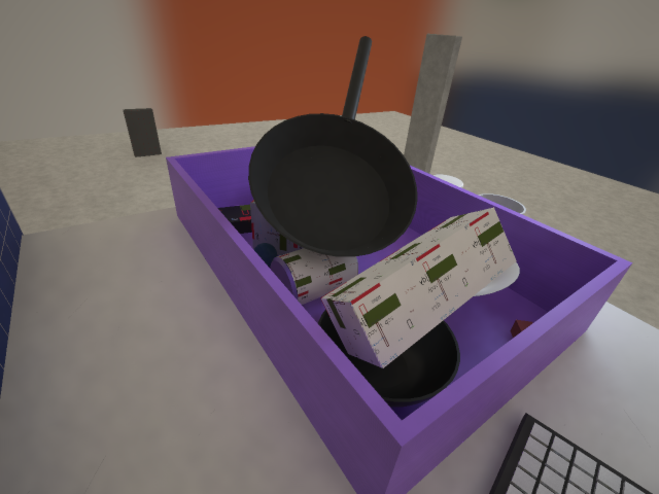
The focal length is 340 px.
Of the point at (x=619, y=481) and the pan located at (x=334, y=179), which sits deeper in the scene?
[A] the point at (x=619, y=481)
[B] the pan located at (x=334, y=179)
[B]
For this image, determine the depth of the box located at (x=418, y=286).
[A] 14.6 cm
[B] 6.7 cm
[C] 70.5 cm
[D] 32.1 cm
[D]
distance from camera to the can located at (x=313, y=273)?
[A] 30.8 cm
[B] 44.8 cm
[B]
